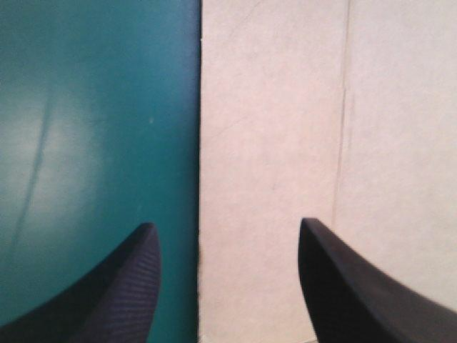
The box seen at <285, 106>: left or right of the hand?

right

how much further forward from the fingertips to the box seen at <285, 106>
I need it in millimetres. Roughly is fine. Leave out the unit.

138

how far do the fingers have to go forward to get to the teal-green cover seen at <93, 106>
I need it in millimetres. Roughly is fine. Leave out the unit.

127

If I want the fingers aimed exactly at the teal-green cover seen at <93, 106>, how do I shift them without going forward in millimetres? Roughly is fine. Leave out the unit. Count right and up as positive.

-87, 19

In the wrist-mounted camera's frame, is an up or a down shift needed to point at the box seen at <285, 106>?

up

